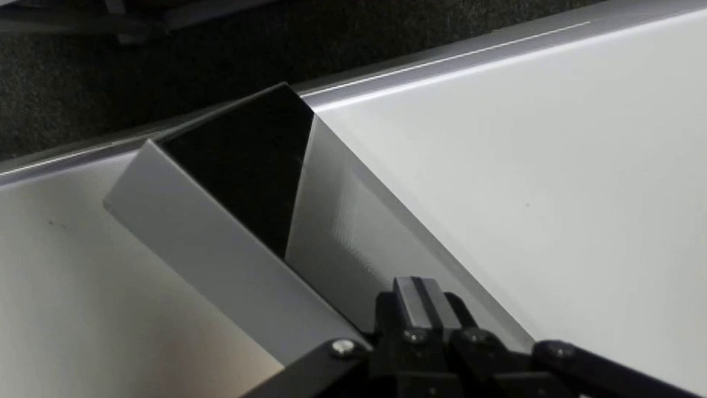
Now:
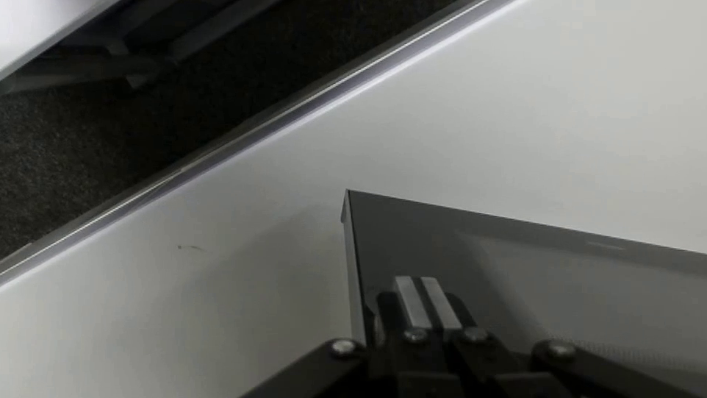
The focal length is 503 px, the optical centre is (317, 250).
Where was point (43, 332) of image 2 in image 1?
out of view
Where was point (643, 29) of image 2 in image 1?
[471, 146]
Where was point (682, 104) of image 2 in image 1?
[495, 216]
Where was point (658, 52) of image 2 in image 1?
[481, 168]
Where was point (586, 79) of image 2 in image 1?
[418, 174]
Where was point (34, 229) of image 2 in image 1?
out of view
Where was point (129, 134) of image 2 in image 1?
[110, 86]
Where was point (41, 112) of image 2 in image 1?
[30, 42]
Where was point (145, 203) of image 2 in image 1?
[29, 176]
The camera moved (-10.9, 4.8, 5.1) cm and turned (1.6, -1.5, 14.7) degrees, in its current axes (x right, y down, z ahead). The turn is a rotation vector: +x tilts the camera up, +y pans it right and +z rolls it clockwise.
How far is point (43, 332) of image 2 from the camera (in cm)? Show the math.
Same point in image 1: out of view, so can't triangulate
Depth by eye ~ 42.3 cm
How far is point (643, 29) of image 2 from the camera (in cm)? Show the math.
Same point in image 1: (471, 146)
Lens distortion: small
Without the rotation = (471, 146) rotated by (-1.6, 1.5, -14.7) degrees = (455, 122)
Shift in x = 455 - 643 = -188 px
Pixels from centre = 455 - 317 = 138 px
Depth = (focal length * move right - pixels from centre * move ahead) / shift = (503 * (-10.9) - 138 * 5.1) / (-188) = (-5482.7 - 703.8) / (-188) = -6186.5 / (-188) = 32.9 cm
